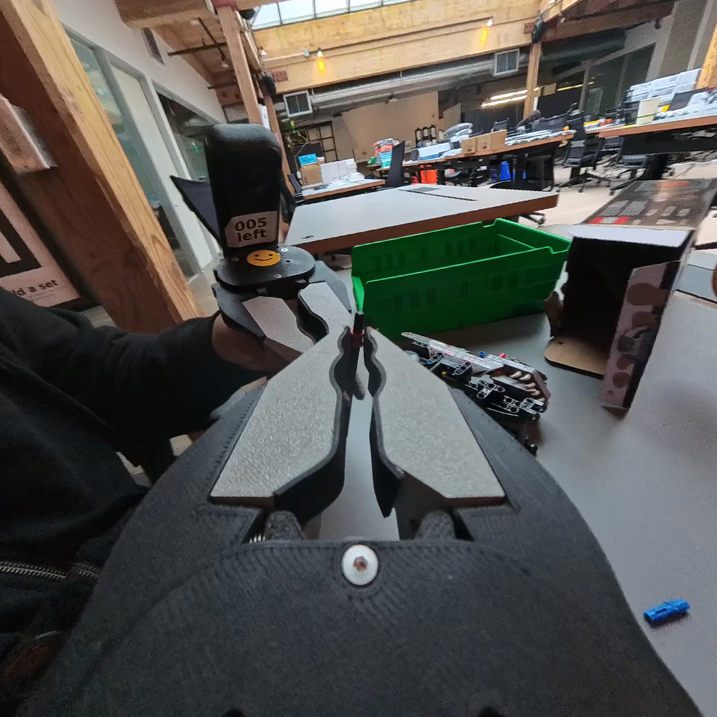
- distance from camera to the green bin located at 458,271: 0.40 m
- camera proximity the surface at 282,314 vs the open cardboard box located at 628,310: The surface at 282,314
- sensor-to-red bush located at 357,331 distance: 0.13 m
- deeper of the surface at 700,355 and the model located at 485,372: The surface at 700,355
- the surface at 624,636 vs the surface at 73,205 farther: The surface at 73,205
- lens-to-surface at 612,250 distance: 0.30 m
